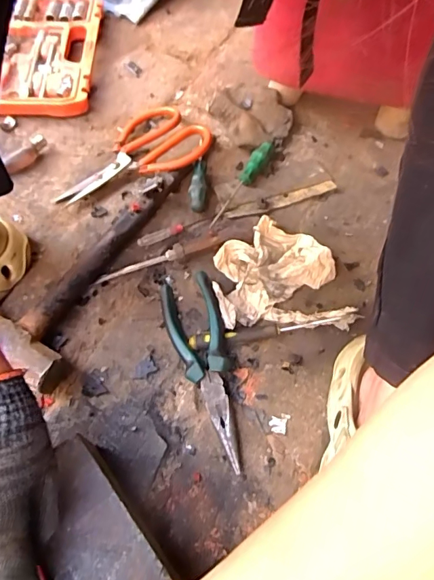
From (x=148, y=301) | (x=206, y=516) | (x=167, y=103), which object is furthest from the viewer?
(x=167, y=103)

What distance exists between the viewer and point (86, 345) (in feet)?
1.460

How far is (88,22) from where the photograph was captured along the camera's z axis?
66.6cm

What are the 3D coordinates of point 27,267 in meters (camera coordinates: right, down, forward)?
(-0.201, -0.023, 0.484)

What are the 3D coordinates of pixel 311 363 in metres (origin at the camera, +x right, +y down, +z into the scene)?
(0.092, 0.072, 0.445)

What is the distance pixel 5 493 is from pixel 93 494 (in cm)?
8.7

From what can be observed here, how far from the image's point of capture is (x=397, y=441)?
153mm

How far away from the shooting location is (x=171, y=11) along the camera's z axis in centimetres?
71.8

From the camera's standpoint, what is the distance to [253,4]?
1.342 feet

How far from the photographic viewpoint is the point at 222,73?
0.648 m

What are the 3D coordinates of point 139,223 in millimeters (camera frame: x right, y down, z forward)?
(-86, -73, 503)

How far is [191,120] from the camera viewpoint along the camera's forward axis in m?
0.616

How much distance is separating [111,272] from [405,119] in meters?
0.410

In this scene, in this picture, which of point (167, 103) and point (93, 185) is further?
point (167, 103)

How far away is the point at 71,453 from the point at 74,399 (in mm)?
84

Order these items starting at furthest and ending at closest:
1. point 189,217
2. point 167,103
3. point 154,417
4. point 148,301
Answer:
point 167,103, point 189,217, point 148,301, point 154,417

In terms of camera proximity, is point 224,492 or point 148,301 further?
point 148,301

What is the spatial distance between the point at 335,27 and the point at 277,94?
0.430ft

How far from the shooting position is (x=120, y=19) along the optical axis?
2.355 feet

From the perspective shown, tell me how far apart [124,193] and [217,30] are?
1.130 feet

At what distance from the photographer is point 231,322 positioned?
0.440m

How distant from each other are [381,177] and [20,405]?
48.4cm

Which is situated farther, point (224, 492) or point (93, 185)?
point (93, 185)
